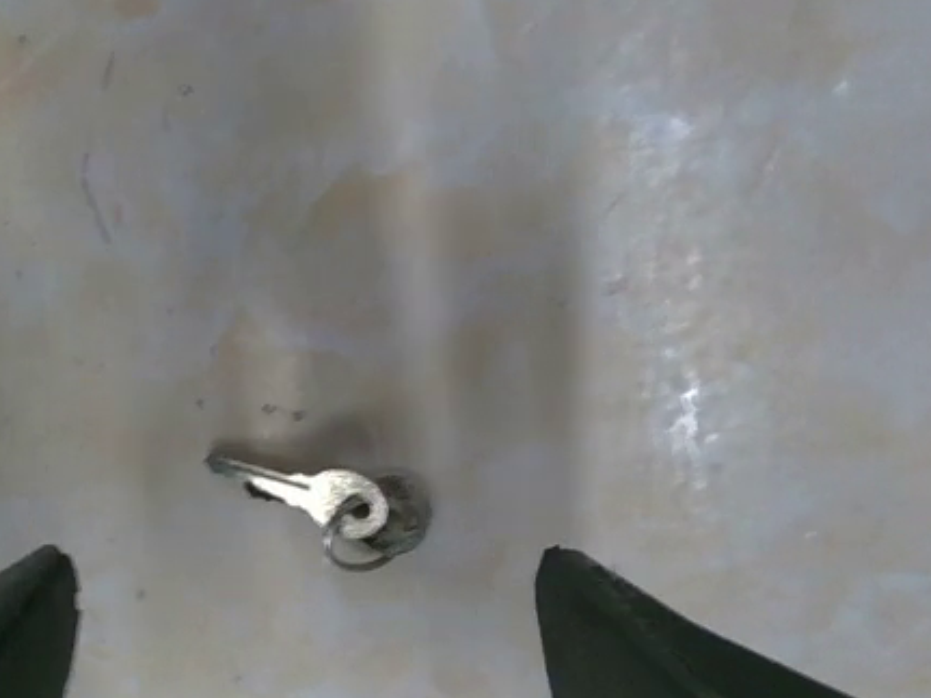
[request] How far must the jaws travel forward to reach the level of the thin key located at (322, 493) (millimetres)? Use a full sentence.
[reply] The gripper's remaining advance to be level with the thin key located at (322, 493) is 23 millimeters.
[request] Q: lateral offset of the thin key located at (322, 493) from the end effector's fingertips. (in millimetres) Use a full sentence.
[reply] The sideways correction needed to align the end effector with the thin key located at (322, 493) is 1 millimeter to the right.
